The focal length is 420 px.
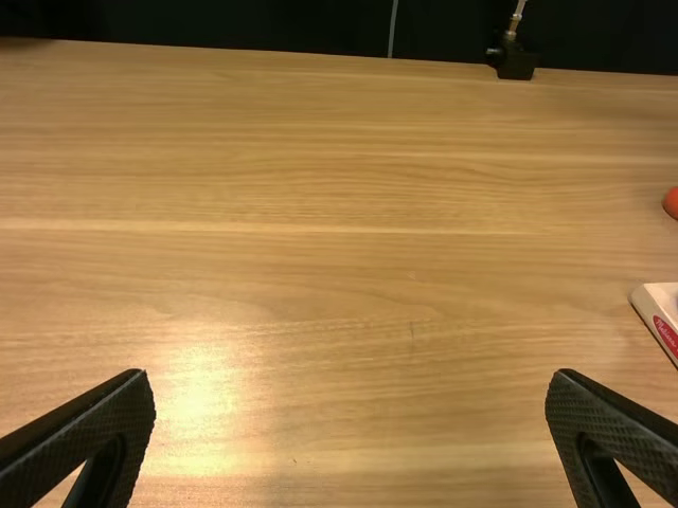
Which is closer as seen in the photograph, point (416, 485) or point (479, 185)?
point (416, 485)

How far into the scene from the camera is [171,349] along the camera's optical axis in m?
0.23

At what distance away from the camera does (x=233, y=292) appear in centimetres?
26.1

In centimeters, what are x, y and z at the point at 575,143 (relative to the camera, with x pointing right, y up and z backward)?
(24.6, 11.5, -43.4)

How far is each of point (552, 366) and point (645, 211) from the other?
0.21 meters

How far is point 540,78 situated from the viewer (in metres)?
0.56

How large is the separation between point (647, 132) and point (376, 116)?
31.2cm

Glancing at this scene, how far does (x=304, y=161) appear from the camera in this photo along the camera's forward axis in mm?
371

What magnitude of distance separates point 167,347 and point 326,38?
47.1cm

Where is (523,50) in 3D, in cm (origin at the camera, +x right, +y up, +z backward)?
(23.7, 26.4, -53.7)

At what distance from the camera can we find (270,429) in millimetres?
202

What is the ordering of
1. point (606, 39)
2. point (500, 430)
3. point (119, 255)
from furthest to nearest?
point (606, 39) > point (119, 255) > point (500, 430)

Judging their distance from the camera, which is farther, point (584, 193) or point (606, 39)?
point (606, 39)

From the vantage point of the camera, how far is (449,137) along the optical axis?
0.42 m

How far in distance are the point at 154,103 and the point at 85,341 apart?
0.29 meters

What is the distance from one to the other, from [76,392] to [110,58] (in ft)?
1.46

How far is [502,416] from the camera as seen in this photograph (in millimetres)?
215

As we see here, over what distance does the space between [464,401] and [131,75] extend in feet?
1.59

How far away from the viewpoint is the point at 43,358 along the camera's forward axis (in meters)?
0.22

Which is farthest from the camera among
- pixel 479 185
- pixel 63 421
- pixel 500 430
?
pixel 479 185

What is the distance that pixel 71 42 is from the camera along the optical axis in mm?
522

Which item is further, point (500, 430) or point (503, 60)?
point (503, 60)

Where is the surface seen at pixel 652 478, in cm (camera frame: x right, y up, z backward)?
(4.3, -3.1, -5.7)
